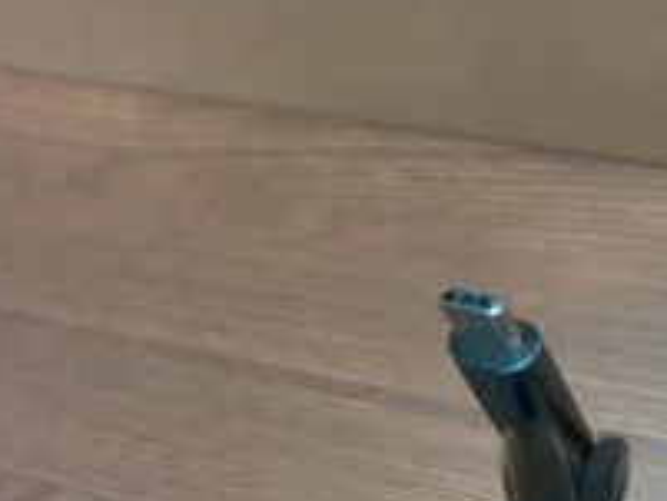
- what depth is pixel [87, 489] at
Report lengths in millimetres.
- 624 millimetres.
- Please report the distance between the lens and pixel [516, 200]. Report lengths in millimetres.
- 623 millimetres.
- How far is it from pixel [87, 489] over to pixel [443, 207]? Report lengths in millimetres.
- 243 millimetres.
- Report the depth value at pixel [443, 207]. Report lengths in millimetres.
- 639 millimetres.
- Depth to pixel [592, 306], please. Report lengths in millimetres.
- 573 millimetres.
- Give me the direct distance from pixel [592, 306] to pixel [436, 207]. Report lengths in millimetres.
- 118 millimetres.
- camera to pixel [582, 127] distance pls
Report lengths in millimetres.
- 603 millimetres.
